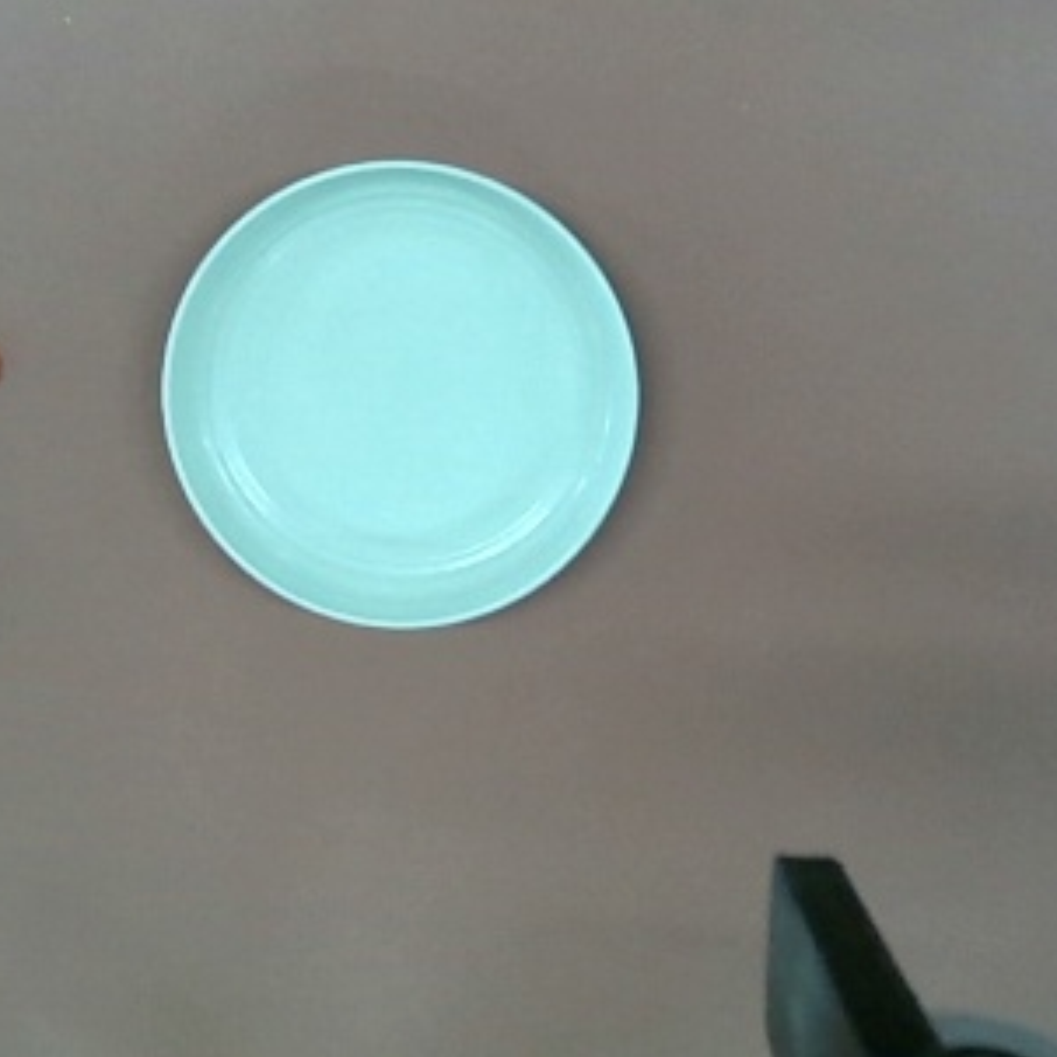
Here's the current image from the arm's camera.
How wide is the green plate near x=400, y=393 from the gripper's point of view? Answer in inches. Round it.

8

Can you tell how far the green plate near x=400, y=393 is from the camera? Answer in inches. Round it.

23

